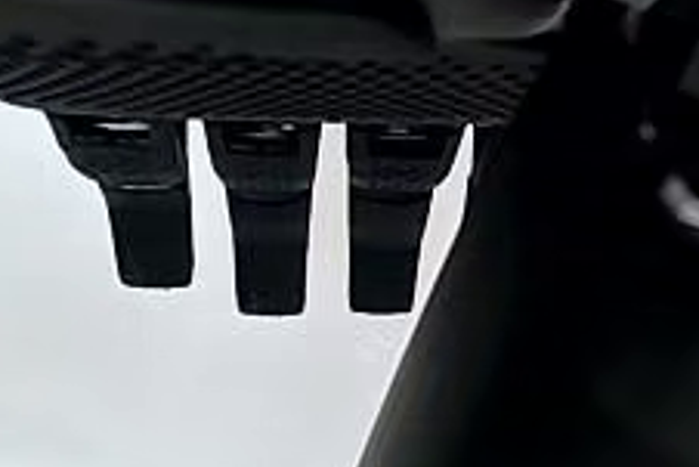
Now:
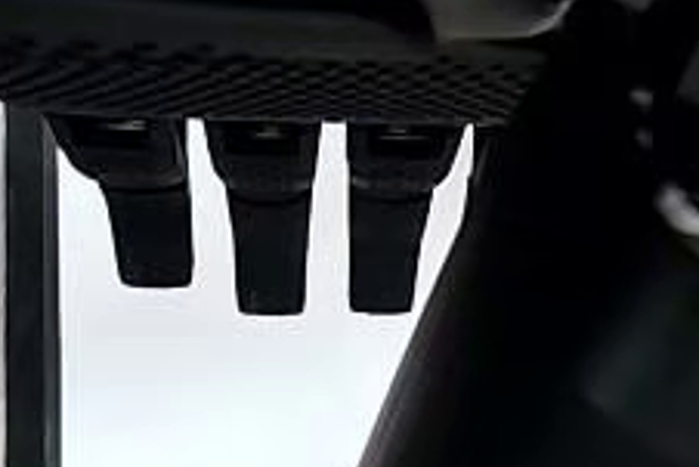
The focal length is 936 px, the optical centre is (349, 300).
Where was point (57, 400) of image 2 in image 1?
out of view
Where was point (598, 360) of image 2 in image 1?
on the gripper
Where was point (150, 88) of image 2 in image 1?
on the gripper
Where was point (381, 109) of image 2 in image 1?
on the gripper
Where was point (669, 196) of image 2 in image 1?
on the gripper
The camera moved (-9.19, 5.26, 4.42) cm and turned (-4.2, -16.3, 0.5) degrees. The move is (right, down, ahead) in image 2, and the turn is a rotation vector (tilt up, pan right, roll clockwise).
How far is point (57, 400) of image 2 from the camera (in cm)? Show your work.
Same point in image 1: out of view, so can't triangulate
Depth by eye ~ 67.5 cm
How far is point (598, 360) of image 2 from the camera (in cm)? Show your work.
Same point in image 1: it moves with the camera, so can't triangulate
Depth by eye ~ 6.7 cm
